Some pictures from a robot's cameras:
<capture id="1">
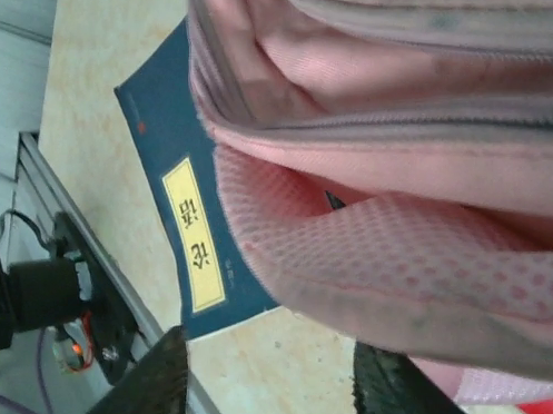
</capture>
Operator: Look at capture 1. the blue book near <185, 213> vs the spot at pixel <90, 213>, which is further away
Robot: The spot at pixel <90, 213>
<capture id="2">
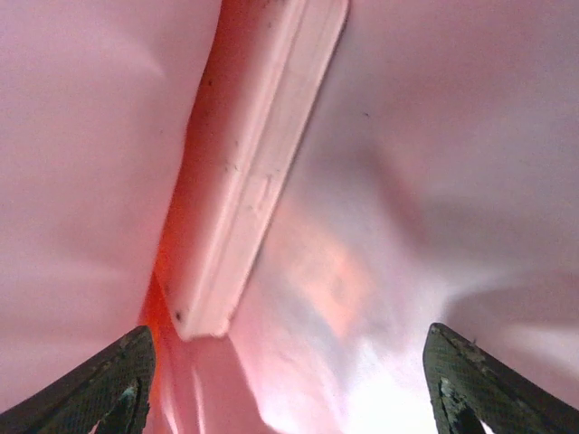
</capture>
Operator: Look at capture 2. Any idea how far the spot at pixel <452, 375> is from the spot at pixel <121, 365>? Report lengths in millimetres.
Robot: 73 millimeters
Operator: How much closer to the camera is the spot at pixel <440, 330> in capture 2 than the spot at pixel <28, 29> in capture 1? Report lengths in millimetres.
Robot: 452 millimeters
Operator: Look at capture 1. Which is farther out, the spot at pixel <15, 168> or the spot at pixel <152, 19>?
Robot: The spot at pixel <15, 168>
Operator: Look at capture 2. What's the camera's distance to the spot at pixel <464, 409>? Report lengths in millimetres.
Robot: 80 millimeters
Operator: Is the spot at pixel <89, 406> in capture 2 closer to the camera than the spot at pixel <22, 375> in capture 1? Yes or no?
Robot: Yes
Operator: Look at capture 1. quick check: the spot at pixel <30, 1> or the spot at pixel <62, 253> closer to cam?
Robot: The spot at pixel <62, 253>
